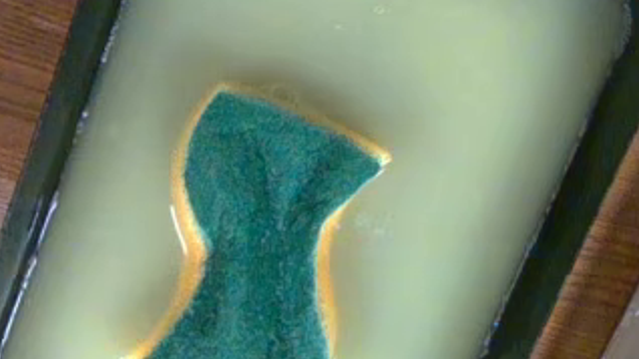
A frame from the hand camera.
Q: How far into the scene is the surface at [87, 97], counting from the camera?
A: The camera is 24.5 centimeters from the surface at [87, 97].
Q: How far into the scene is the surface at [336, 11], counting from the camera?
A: The camera is 25.2 centimeters from the surface at [336, 11].
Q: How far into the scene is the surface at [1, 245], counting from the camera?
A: The camera is 22.7 centimeters from the surface at [1, 245].
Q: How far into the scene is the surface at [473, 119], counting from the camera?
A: The camera is 25.9 centimeters from the surface at [473, 119].
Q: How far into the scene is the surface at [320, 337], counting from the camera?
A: The camera is 24.7 centimeters from the surface at [320, 337].
